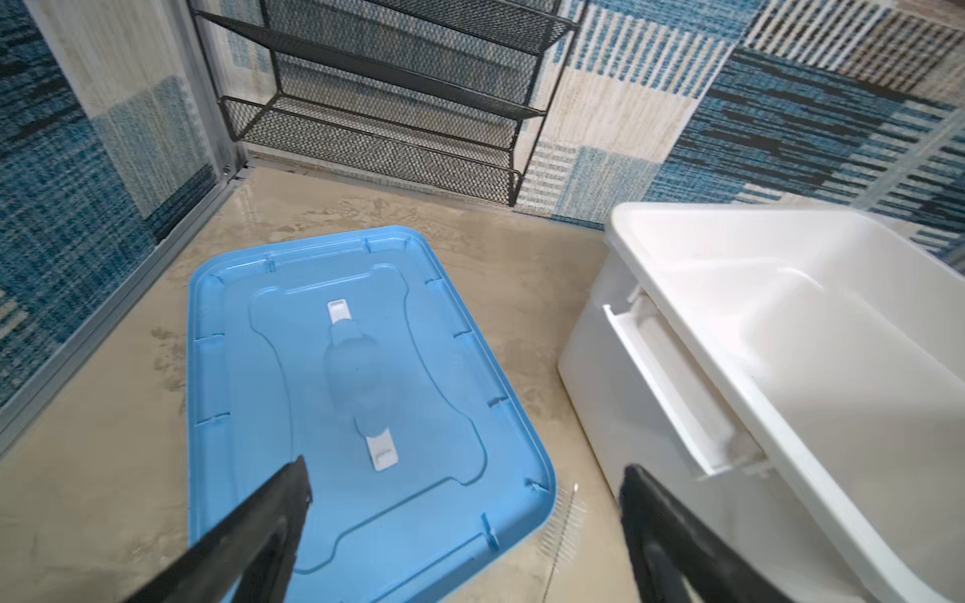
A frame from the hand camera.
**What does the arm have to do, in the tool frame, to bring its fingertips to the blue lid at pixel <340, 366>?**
Left: 10.9 centimetres; down: 10.7 centimetres; forward: 18.6 centimetres

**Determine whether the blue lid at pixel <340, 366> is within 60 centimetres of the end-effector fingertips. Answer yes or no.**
Yes

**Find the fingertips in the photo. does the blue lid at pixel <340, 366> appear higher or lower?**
Higher

